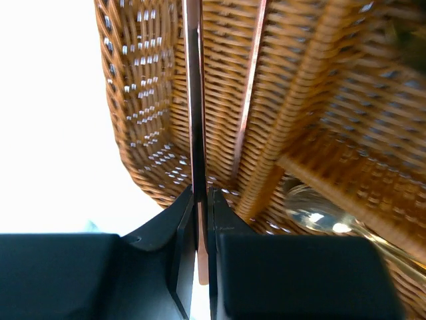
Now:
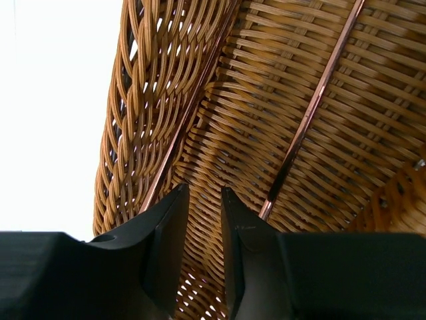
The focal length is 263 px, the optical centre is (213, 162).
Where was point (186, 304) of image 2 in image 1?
hidden
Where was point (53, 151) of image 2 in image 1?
[82, 94]
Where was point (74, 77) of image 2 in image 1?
[81, 19]
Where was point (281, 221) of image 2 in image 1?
[262, 109]
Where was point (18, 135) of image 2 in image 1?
[54, 87]
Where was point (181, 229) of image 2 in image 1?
on the gripper
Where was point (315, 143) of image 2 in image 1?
[277, 26]
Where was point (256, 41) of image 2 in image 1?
out of view
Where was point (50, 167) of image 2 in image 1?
[83, 109]
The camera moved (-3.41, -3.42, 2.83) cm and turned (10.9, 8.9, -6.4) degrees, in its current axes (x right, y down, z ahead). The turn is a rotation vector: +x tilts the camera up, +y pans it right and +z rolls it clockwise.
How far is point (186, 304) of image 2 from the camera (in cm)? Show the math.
In image 1: hidden, so can't triangulate
Estimated depth ≈ 18.1 cm
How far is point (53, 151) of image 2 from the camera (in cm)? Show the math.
In image 1: (82, 94)
Lens distortion: small
Corrected for the turn = (82, 94) rotated by (-10.9, -8.9, 6.4) degrees = (39, 125)
Disparity in y = 125 - 151 = -26 px
Pixels from centre = 125 - 162 = -37 px
Depth = (focal length * move down - pixels from centre * move ahead) / disparity = (263 * (-3.42) - (-37) * 2.83) / (-26) = (-899.46 - (-104.71)) / (-26) = -794.75 / (-26) = 30.6 cm
